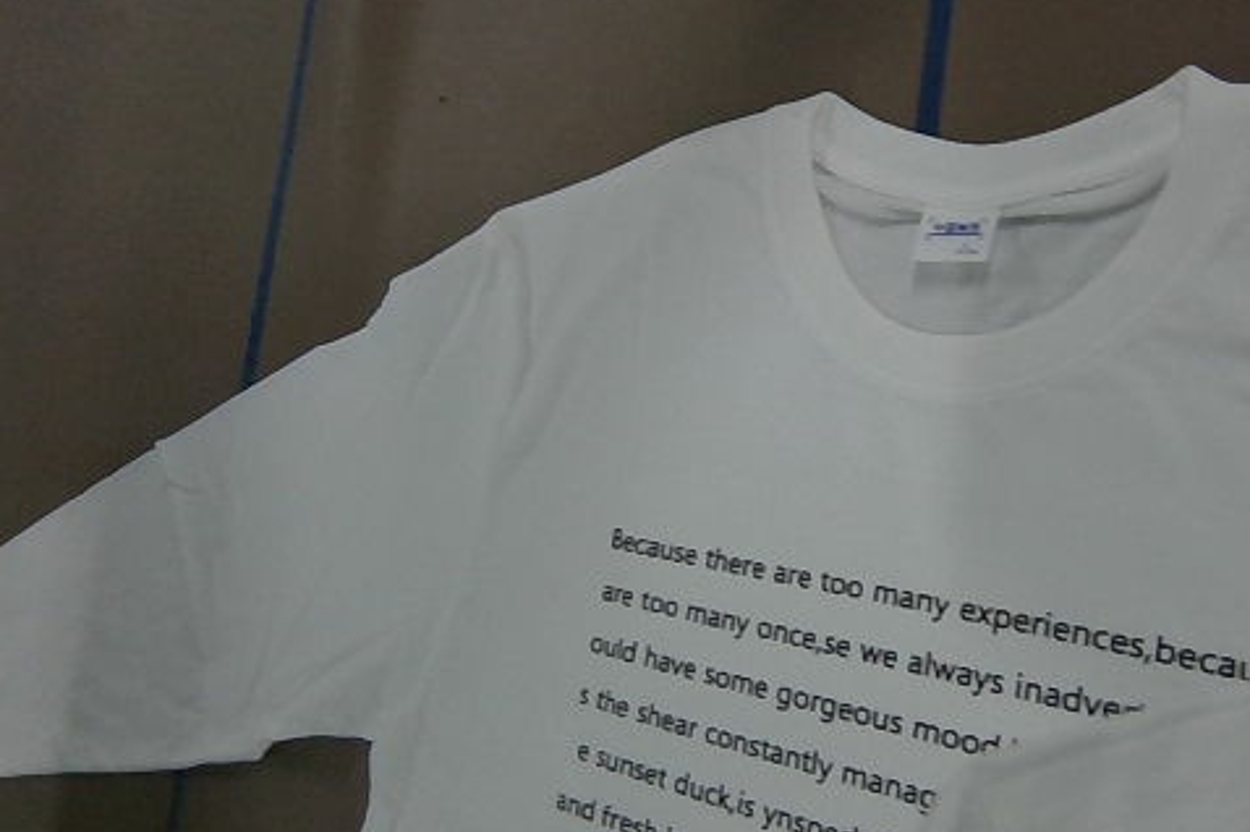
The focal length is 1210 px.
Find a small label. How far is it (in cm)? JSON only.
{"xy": [950, 236], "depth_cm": 46.9}
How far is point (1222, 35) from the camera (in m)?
0.427
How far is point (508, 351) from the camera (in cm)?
57.5
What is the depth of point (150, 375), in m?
0.719
